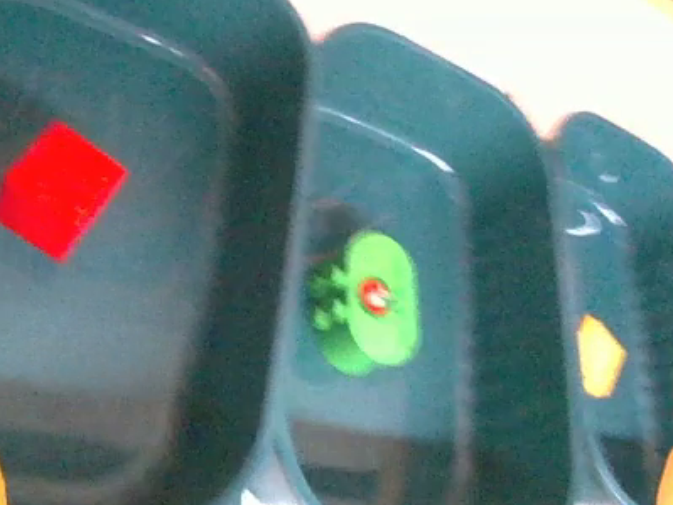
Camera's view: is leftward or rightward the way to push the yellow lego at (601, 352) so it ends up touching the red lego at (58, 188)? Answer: leftward
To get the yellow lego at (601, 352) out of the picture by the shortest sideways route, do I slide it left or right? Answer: right
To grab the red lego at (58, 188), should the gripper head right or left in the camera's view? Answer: left
